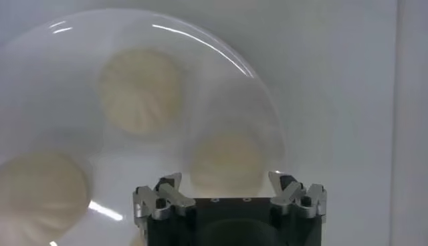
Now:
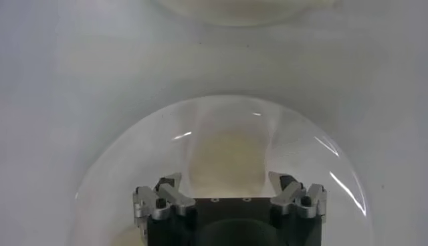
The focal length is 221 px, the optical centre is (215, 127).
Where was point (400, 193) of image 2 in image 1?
[317, 128]
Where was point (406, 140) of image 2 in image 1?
[321, 78]
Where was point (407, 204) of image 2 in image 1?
[323, 139]
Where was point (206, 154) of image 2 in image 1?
[121, 76]
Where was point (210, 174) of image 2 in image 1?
[125, 99]
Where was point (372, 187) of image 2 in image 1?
[291, 121]
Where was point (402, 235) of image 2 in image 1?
[319, 168]
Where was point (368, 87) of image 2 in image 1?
[286, 26]
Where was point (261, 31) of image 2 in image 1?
out of view
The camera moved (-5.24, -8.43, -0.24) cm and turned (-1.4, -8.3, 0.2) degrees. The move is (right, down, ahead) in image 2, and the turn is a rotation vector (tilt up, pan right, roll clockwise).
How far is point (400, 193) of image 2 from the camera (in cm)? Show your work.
Match in image 1: (317, 128)
Lens distortion: small
Corrected for the turn = (317, 128) rotated by (1.4, 8.3, -0.2) degrees = (359, 122)
Shift in y = 122 - 193 = -71 px
Pixels from centre = 122 - 127 = -5 px
Depth = (focal length * move down - pixels from centre * move ahead) / shift = (221 * (-8.43) - (-5) * (-0.24)) / (-71) = (-1863.03 - 1.2) / (-71) = -1864.23 / (-71) = 26.3 cm
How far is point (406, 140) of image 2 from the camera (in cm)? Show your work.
Match in image 1: (321, 78)
Lens distortion: small
Corrected for the turn = (321, 78) rotated by (1.4, 8.3, -0.2) degrees = (364, 67)
Shift in y = 67 - 140 = -73 px
Pixels from centre = 67 - 127 = -60 px
Depth = (focal length * move down - pixels from centre * move ahead) / shift = (221 * (-8.43) - (-60) * (-0.24)) / (-73) = (-1863.03 - 14.4) / (-73) = -1877.43 / (-73) = 25.7 cm
